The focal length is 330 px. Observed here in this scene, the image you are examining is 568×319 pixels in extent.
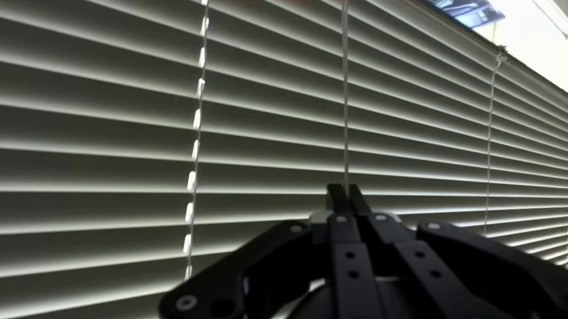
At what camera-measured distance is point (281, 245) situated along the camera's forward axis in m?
0.109

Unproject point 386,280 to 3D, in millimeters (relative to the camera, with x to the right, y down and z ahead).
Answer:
(30, 35, 97)

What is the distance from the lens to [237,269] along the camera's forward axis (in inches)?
3.83

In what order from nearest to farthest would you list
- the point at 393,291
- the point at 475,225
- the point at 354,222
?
the point at 393,291 → the point at 354,222 → the point at 475,225

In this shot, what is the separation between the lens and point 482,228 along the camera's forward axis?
64.0 cm

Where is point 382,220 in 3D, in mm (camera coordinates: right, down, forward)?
(37, 23, 126)

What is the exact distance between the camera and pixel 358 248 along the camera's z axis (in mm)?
101

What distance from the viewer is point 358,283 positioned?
85mm

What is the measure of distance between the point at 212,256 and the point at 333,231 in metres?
0.244

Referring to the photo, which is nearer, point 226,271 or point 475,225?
point 226,271

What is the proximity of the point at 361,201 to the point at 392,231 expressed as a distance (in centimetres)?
2.9

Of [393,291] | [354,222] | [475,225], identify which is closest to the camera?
[393,291]

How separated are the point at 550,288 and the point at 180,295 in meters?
0.102

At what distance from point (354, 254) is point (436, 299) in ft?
0.084

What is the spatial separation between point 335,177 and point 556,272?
0.332 metres

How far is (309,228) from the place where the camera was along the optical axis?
12.1 cm

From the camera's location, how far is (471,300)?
7.6cm

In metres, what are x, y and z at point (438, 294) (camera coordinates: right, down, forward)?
(0.037, 0.033, 0.080)

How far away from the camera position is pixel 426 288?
0.273 feet

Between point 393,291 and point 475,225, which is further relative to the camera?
point 475,225

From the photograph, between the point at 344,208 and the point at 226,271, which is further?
the point at 344,208

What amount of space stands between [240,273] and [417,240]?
0.191ft

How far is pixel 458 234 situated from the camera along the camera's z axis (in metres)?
0.115
